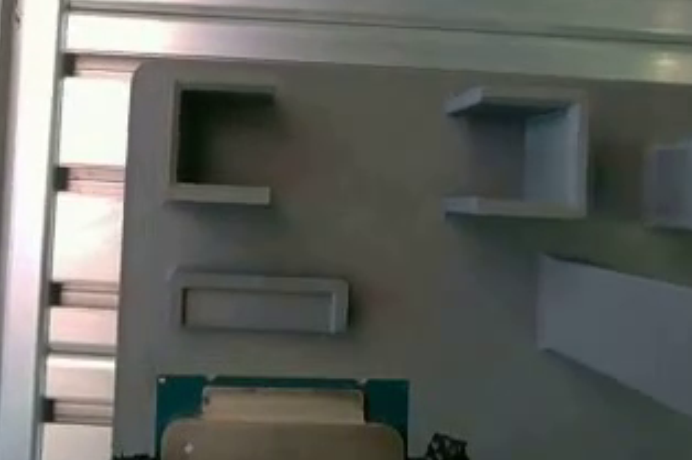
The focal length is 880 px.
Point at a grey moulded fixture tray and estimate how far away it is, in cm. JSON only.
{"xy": [525, 130], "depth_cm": 29.4}
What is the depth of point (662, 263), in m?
0.296
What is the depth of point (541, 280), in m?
0.294
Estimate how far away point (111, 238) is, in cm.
30.2
